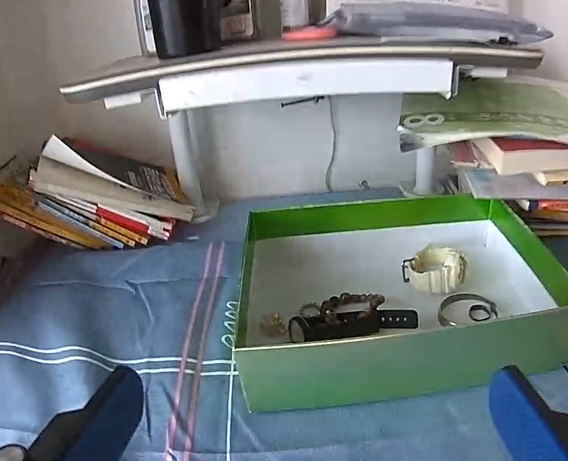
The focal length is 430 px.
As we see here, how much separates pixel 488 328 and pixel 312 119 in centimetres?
44.6

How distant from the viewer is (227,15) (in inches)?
16.64

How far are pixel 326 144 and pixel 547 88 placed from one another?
0.340 m

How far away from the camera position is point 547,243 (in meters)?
0.447

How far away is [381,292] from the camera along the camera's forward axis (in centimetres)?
42.0

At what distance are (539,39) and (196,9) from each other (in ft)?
1.115

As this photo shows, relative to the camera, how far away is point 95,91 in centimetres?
34.6

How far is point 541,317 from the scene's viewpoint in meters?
0.268

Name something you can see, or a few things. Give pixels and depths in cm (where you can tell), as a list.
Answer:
- cream watch [437,265]
- grey shelf [301,63]: 32.4 cm
- small gold trinket [273,321]: 39.0 cm
- brown bead bracelet [346,299]
- green box [405,370]: 28.8 cm
- metal bangle [465,307]

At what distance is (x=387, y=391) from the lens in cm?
30.0

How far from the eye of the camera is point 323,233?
461 millimetres

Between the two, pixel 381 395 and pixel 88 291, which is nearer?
pixel 381 395

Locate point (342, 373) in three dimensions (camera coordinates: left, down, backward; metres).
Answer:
(-0.040, 0.100, -0.287)

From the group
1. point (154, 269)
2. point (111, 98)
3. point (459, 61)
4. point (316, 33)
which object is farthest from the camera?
point (154, 269)

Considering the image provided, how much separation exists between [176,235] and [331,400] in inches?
13.55

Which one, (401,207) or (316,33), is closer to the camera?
(316,33)

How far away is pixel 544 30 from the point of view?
355 millimetres

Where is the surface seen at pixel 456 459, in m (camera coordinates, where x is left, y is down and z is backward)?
(-0.119, 0.160, -0.251)
